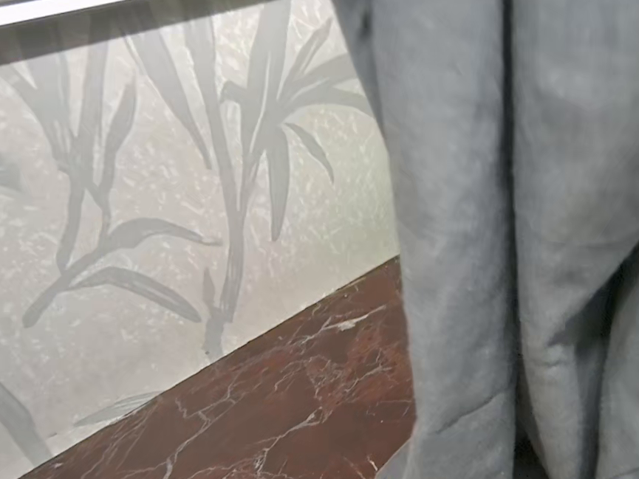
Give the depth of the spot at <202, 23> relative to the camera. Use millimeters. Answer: 661 millimeters.
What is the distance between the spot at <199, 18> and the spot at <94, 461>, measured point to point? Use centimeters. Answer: 47.0 centimeters.
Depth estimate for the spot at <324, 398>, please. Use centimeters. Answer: 49.6 centimeters.
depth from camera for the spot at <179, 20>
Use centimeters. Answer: 65.0 centimeters.
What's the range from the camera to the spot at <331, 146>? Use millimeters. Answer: 743 millimeters.
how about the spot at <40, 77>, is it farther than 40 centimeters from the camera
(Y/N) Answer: Y.
